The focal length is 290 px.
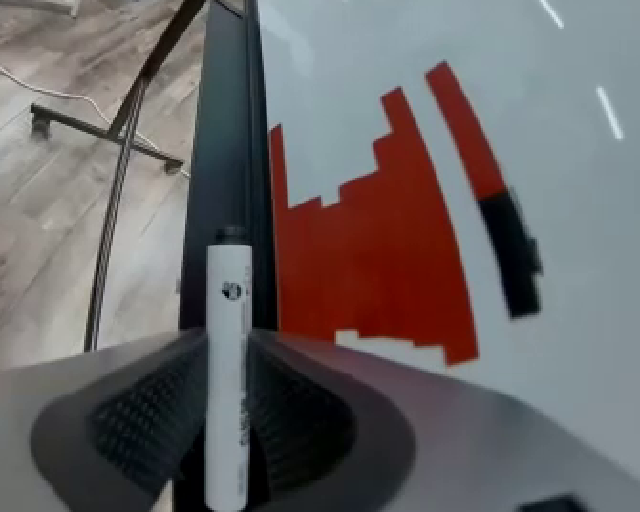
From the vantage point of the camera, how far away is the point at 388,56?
0.379 ft

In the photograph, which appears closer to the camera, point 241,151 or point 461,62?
point 461,62

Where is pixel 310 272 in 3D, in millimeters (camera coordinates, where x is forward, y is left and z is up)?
(129, 4, -7)

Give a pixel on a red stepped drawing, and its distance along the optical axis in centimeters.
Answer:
(384,216), 11.1 centimeters

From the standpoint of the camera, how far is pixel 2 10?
39.0 cm

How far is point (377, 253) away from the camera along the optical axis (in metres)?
0.111

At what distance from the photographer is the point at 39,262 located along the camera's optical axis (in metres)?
0.567

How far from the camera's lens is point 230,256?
0.368 ft

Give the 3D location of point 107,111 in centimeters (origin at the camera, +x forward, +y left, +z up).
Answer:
(75.4, 75.0, 50.7)

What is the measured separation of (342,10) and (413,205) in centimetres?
12.8

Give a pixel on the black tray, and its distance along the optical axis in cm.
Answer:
[226, 130], 14.7 cm

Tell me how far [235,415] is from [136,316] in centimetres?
86.7

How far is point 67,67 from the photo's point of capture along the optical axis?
0.630 metres

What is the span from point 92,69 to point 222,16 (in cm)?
106.0

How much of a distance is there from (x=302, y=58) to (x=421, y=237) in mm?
133

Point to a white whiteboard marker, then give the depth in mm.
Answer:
(226, 348), 112 mm

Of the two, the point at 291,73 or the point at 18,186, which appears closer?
the point at 291,73

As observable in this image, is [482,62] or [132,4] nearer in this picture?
[482,62]

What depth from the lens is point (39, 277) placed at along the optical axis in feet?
1.856

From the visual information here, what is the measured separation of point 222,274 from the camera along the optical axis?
111 mm
